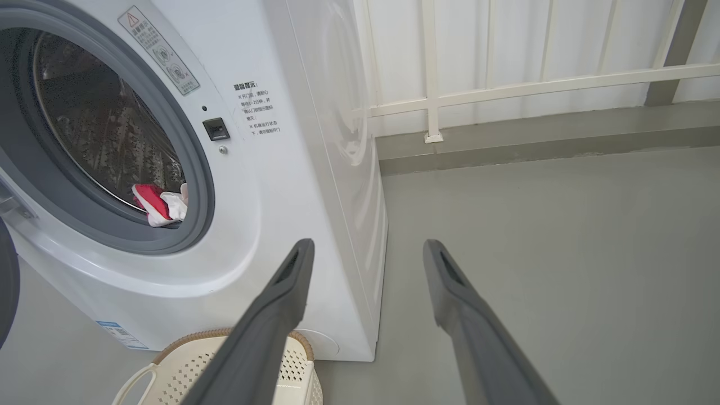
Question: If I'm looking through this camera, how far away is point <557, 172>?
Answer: about 33.2 inches

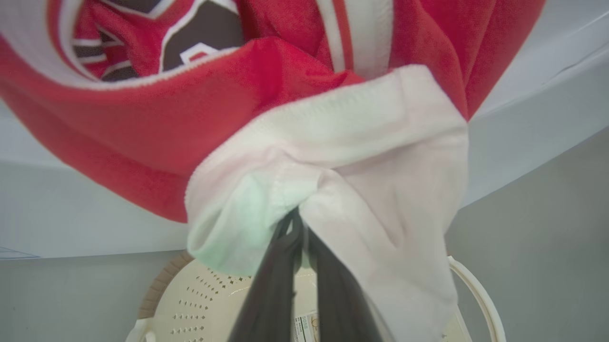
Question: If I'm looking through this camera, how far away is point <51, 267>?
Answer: about 11.8 inches

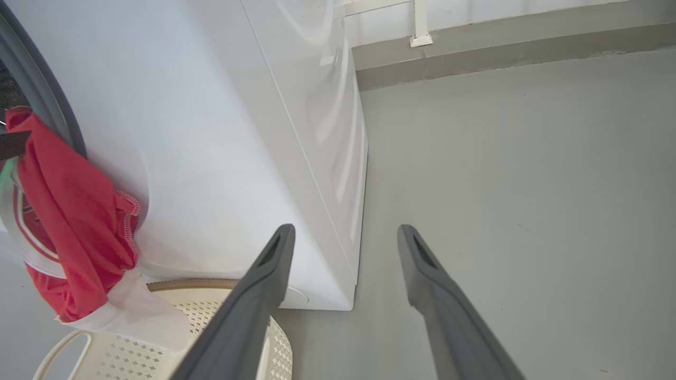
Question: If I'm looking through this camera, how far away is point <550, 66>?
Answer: about 27.1 inches

